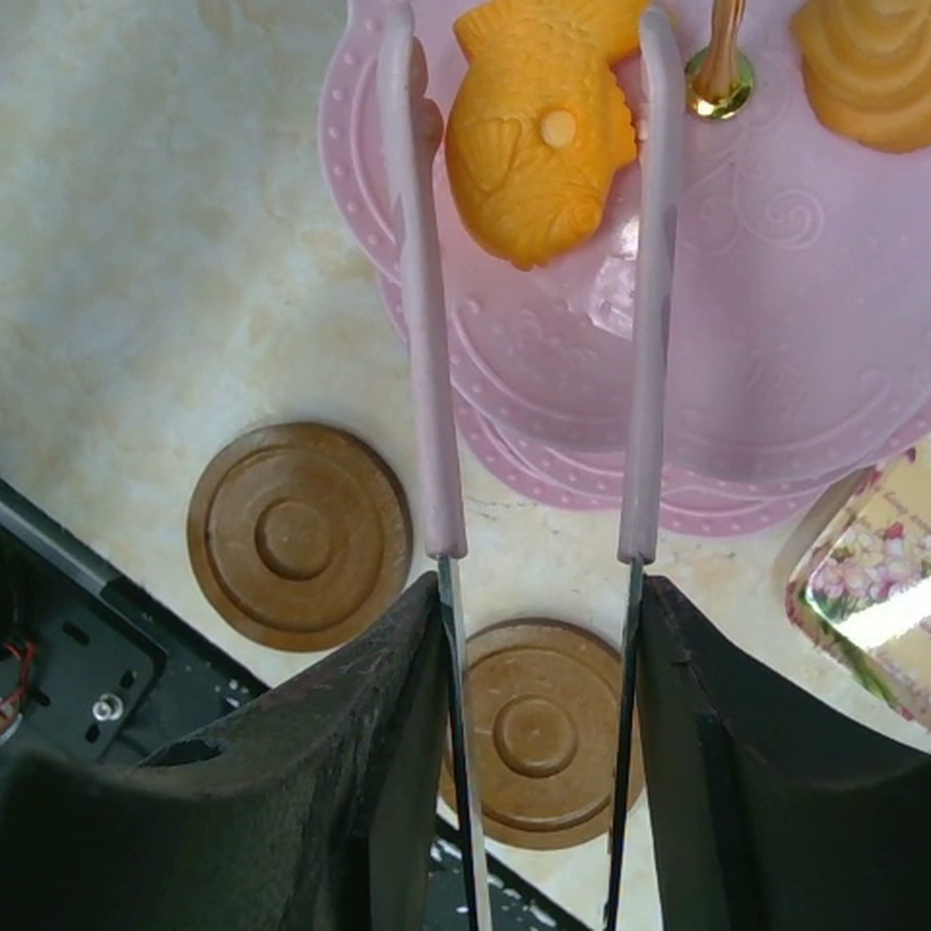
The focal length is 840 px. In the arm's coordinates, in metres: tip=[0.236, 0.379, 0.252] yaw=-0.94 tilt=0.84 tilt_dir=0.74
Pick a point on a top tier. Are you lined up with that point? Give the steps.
Top tier: at (834, 291)
Where the gripper would land if lowered vertically: (619, 501)
Offset right in the picture ≈ 0.053 m
Offset up in the picture ≈ 0.056 m
Picture right, in the arm's axes = (cos(yaw), sin(yaw)) = (cos(-0.94), sin(-0.94)) = (0.590, -0.808)
Picture up, in the arm's axes = (-sin(yaw), cos(yaw)) = (0.808, 0.590)
Move = offset right × picture right + offset up × picture up = 0.053 × (0.590, -0.808) + 0.056 × (0.808, 0.590) = (0.077, -0.010) m
Goal = tip + move = (0.236, 0.379) + (0.077, -0.010) = (0.313, 0.369) m
Distance to move = √(0.077² + (-0.010)²) = 0.078 m
Lined up (within 0.02 m)? 0.078 ≥ 0.02, so no
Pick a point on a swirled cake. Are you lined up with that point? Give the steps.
Swirled cake: at (908, 59)
Where the gripper would land if lowered vertically: (619, 501)
Offset right in the picture ≈ 0.064 m
Offset up in the picture ≈ 0.096 m
Picture right, in the arm's axes = (cos(yaw), sin(yaw)) = (cos(-0.94), sin(-0.94)) = (0.590, -0.808)
Picture up, in the arm's axes = (-sin(yaw), cos(yaw)) = (0.808, 0.590)
Move = offset right × picture right + offset up × picture up = 0.064 × (0.590, -0.808) + 0.096 × (0.808, 0.590) = (0.115, 0.005) m
Goal = tip + move = (0.236, 0.379) + (0.115, 0.005) = (0.351, 0.384) m
Distance to move = √(0.115² + 0.005²) = 0.115 m
Lined up (within 0.02 m)? 0.115 ≥ 0.02, so no
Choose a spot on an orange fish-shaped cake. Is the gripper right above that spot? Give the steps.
Orange fish-shaped cake: at (534, 127)
Where the gripper would land if lowered vertically: (619, 501)
Offset right in the picture ≈ -0.004 m
Offset up in the picture ≈ 0.085 m
Picture right, in the arm's axes = (cos(yaw), sin(yaw)) = (cos(-0.94), sin(-0.94)) = (0.590, -0.808)
Picture up, in the arm's axes = (-sin(yaw), cos(yaw)) = (0.808, 0.590)
Move = offset right × picture right + offset up × picture up = -0.004 × (0.590, -0.808) + 0.085 × (0.808, 0.590) = (0.066, 0.053) m
Goal = tip + move = (0.236, 0.379) + (0.066, 0.053) = (0.302, 0.432) m
Distance to move = √(0.066² + 0.053²) = 0.085 m
Lined up (within 0.02 m)? 0.085 ≥ 0.02, so no
